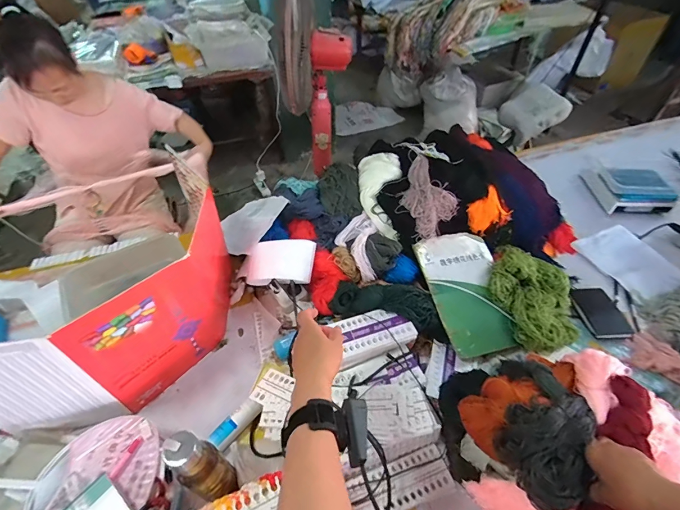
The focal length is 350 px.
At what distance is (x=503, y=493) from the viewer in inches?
20.97

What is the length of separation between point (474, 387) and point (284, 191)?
72.1cm

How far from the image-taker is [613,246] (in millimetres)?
1099

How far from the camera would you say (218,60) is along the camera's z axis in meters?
1.89

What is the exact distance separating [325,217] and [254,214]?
0.733ft

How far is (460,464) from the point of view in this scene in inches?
25.88

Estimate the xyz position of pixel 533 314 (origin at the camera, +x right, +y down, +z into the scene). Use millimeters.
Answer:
(456, 141, 823)

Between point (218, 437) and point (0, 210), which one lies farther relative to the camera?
point (0, 210)

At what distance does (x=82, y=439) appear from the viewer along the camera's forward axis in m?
0.65

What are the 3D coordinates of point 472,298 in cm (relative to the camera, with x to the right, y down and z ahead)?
(32.7, 10.8, 86.3)

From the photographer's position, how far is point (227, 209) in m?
2.36

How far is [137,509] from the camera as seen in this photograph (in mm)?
561

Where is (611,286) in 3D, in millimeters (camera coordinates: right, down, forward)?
(753, 87, 971)

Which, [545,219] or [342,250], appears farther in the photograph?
[545,219]

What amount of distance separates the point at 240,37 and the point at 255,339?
1599 millimetres

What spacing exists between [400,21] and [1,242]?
2.79 metres

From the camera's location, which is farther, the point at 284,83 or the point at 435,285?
the point at 284,83

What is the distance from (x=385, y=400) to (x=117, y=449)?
0.49m

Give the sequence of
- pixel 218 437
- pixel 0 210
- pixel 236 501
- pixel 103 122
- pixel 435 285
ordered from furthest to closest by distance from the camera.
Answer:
pixel 103 122 → pixel 0 210 → pixel 435 285 → pixel 218 437 → pixel 236 501

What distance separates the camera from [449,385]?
671mm

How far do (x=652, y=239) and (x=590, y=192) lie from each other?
0.24 m

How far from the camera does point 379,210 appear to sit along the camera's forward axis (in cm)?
95.9

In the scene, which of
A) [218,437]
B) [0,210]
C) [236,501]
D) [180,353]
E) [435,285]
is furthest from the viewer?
[0,210]
